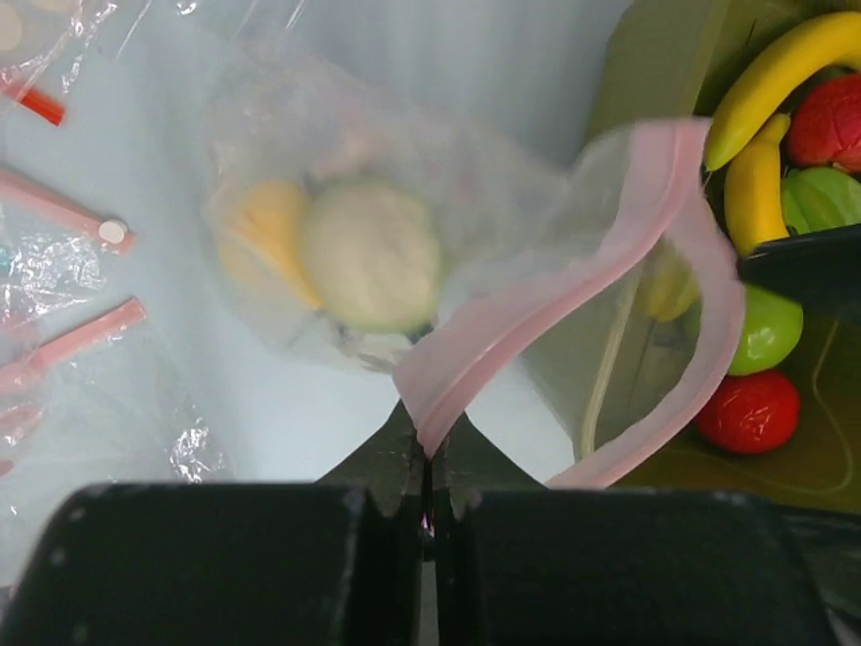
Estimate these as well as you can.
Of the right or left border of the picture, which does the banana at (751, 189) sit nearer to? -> right
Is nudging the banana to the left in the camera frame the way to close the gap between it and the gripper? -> yes
